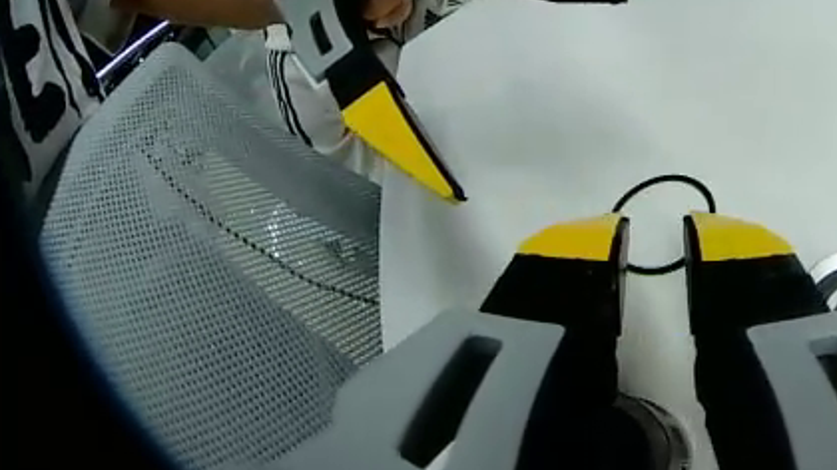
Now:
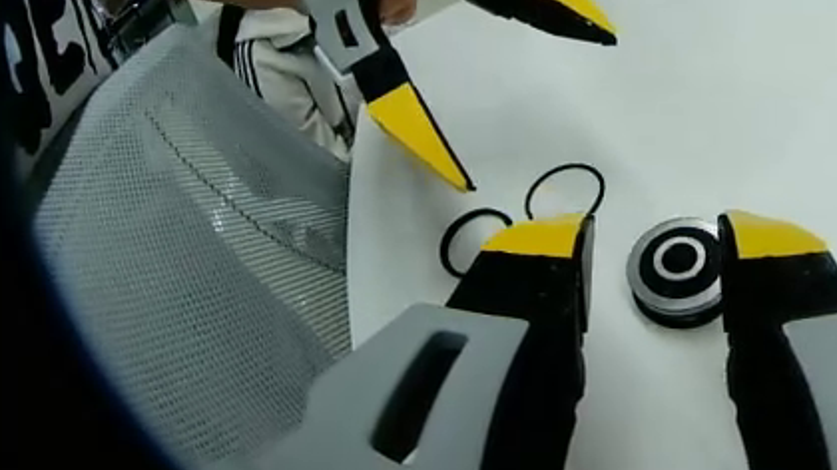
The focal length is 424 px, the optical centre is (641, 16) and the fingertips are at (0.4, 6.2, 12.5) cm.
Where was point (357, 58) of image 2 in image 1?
[331, 62]
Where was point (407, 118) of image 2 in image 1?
[384, 123]
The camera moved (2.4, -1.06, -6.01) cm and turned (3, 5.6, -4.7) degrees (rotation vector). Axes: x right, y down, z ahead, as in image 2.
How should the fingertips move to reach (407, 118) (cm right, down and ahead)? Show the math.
Match in image 1: (384, 123)
Lens distortion: too large to triangulate
Depth ≈ 13.8 cm
Right of the camera ≈ -8.8 cm
Down from the camera ≈ 3.8 cm
From the fingertips = (right, down, depth) - fingertips = (-8.8, 3.8, 13.8) - (0.4, 6.2, 12.5) = (-9.2, -2.4, 1.3) cm
Would closing now pinch that exact spot? no
